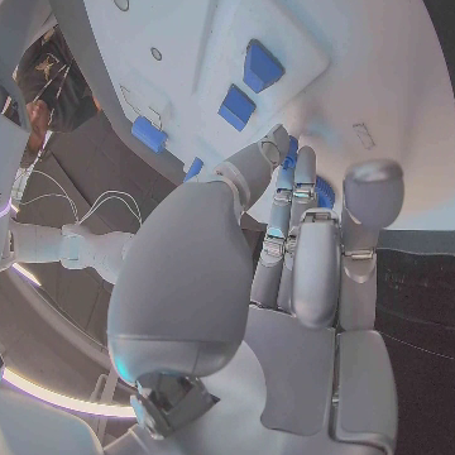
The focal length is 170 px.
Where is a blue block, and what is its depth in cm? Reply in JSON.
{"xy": [260, 68], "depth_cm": 7.9}
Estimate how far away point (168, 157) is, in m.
0.413
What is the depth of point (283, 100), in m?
0.103
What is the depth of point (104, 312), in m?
0.914
